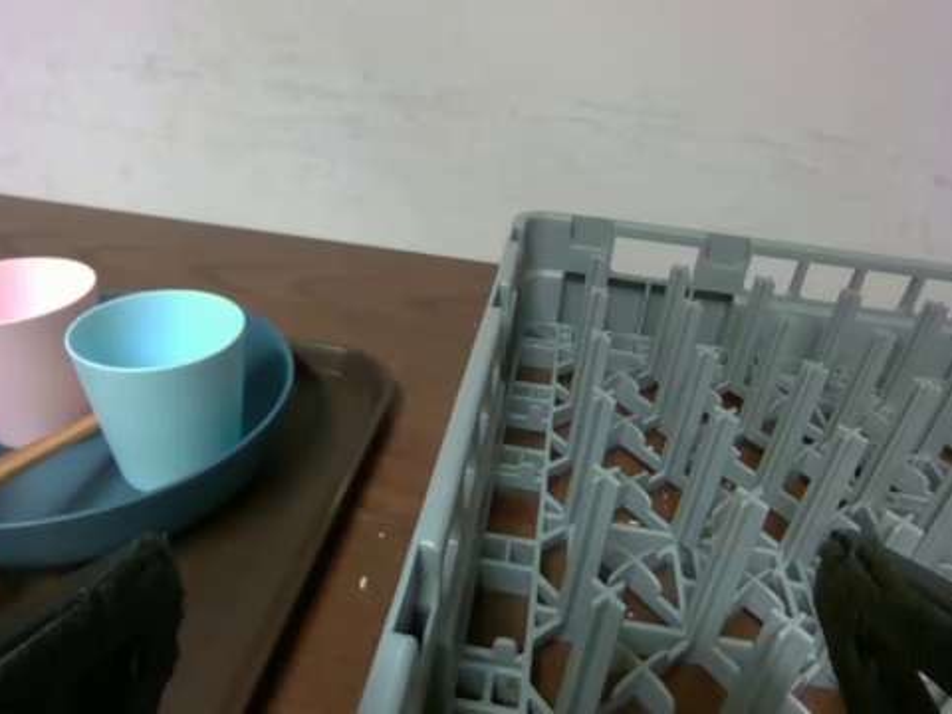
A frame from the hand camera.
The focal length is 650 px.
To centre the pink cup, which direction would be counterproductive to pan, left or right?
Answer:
Right.
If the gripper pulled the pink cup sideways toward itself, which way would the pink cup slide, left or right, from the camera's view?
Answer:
Right.
